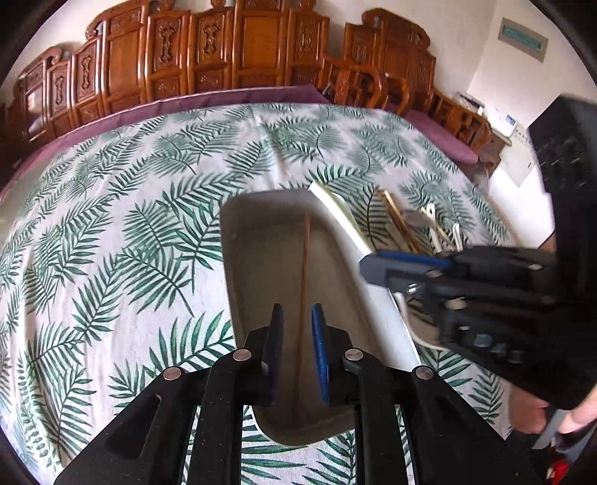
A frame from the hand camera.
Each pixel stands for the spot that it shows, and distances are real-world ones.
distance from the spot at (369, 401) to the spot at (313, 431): 13.0 cm
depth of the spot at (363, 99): 70.5 cm
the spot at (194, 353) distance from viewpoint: 17.0 cm
